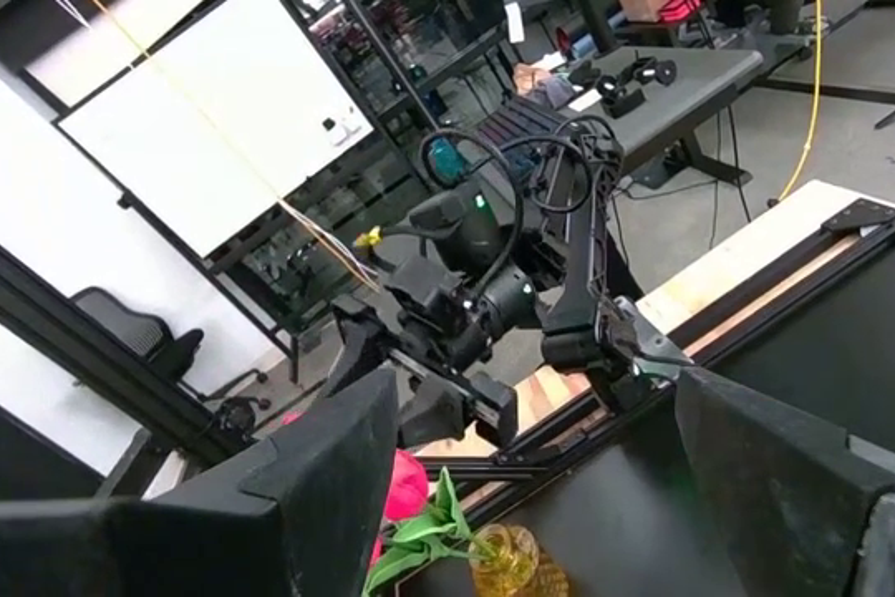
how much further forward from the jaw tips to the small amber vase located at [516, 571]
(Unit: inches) Roughly 10.9in ahead of the tips.
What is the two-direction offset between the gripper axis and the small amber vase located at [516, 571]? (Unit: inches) Move 0.2in right and 13.9in down.
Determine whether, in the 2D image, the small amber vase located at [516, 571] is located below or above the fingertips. In the 2D image, the small amber vase located at [516, 571] is below the fingertips.
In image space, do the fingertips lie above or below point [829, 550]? The fingertips appear above point [829, 550] in the photo.
